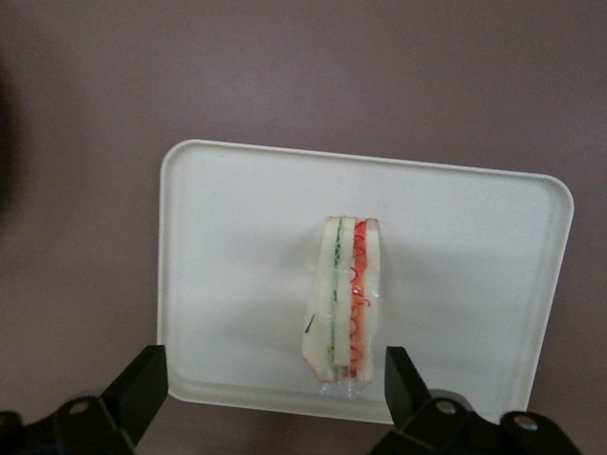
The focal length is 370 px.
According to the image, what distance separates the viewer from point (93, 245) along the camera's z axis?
0.369 m

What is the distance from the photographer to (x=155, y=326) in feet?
1.252

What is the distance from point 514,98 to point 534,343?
0.775ft

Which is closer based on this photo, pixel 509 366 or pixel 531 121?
pixel 531 121

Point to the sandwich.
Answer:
(347,300)

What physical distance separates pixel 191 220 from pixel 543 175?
32.9cm

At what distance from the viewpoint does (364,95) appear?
33.2 cm

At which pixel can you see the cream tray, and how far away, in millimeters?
(238, 238), 358 millimeters

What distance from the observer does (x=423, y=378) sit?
0.375m

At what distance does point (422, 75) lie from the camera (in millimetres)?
327

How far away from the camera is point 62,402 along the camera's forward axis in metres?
0.403

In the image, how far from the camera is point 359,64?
0.328 metres

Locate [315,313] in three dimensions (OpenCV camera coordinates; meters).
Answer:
(0.011, 0.079, 0.339)

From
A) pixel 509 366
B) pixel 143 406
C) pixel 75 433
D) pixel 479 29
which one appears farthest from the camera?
pixel 509 366

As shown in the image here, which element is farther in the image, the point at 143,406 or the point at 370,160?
the point at 370,160

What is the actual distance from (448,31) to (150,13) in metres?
0.262

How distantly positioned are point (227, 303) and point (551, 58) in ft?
1.212

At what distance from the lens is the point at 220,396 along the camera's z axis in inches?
15.29

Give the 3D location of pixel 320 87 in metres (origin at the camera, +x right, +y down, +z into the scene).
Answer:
(0.015, -0.125, 0.333)
